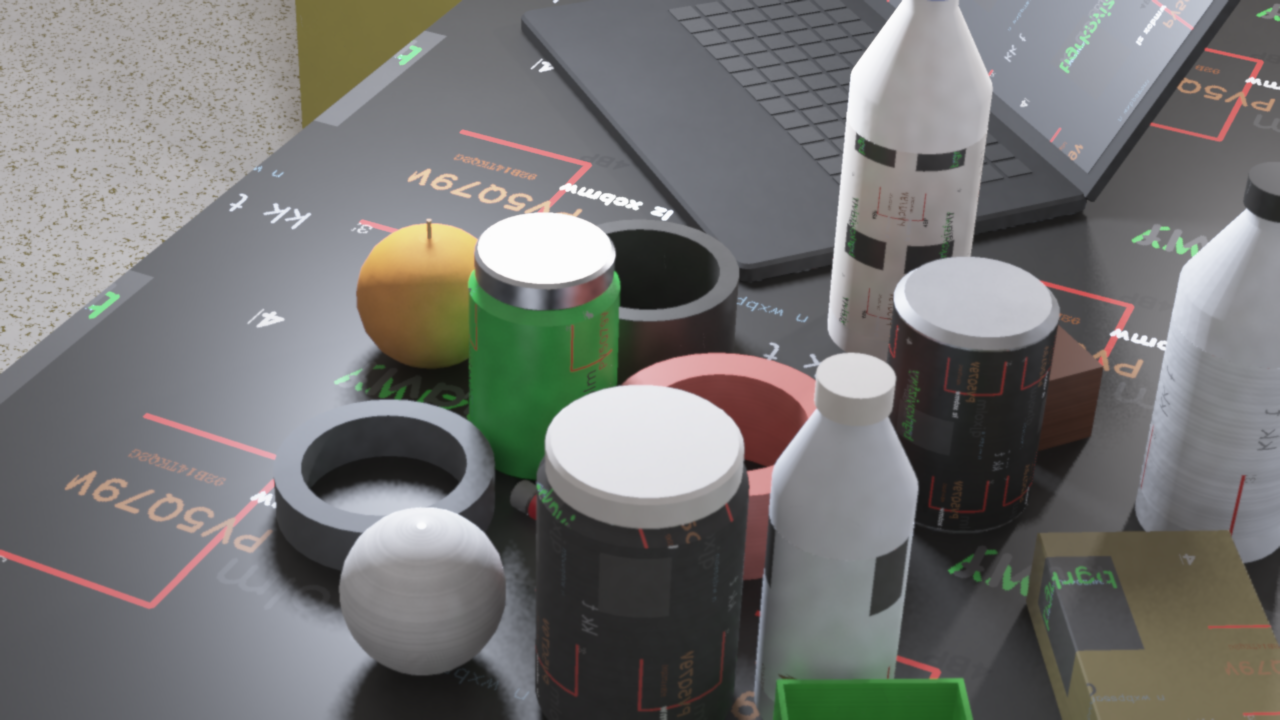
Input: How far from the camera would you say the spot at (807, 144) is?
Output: about 1342 mm
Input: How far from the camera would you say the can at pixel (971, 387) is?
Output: about 1015 mm
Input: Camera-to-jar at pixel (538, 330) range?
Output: about 1033 mm
